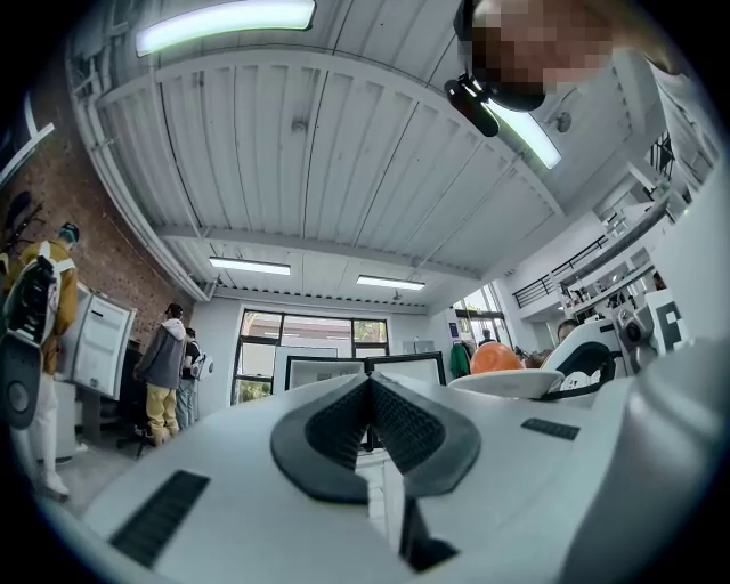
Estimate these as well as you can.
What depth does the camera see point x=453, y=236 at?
Approx. 2372 mm
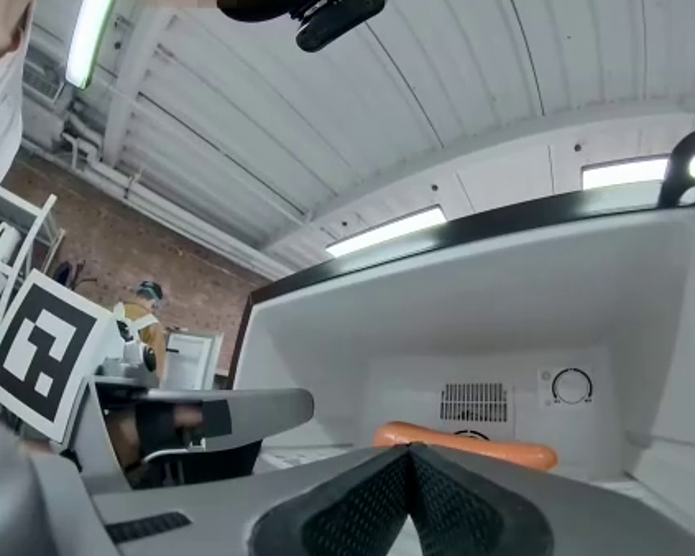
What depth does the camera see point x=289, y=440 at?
Approx. 258 mm
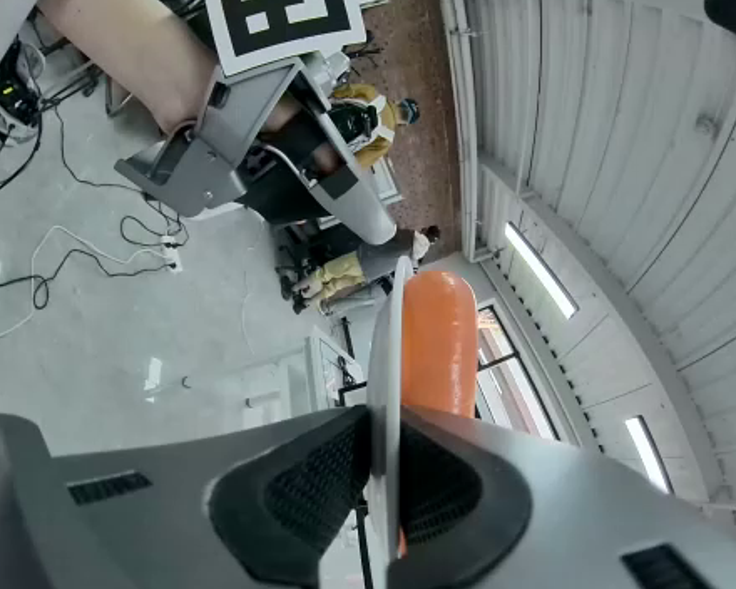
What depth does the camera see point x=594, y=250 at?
Approx. 1741 mm
